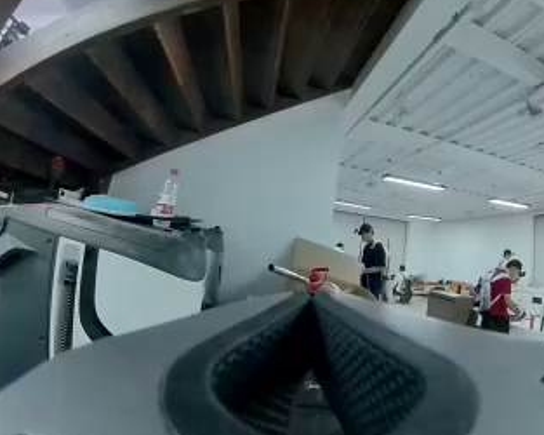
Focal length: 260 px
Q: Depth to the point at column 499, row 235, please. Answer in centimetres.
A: About 418.7 centimetres from the camera.
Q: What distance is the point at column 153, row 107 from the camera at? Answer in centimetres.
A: I'd say 142.6 centimetres.
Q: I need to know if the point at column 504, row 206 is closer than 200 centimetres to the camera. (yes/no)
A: no
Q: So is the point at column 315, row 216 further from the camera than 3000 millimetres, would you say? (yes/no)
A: no
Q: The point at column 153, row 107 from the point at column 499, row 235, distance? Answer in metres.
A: Around 6.042 metres.
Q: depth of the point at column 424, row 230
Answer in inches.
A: Approximately 211.2 inches.
